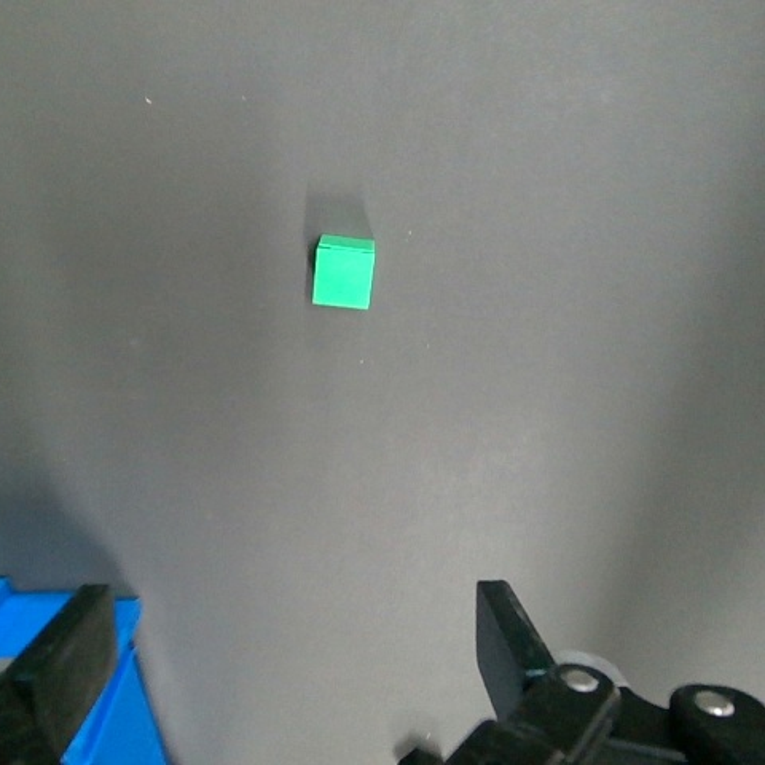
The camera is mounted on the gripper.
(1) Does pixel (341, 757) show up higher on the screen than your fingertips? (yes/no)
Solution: no
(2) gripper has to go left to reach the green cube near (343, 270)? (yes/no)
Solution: no
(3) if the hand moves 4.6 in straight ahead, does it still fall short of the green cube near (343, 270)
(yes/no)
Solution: yes
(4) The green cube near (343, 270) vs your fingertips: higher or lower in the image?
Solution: higher
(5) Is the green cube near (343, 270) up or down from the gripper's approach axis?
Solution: up
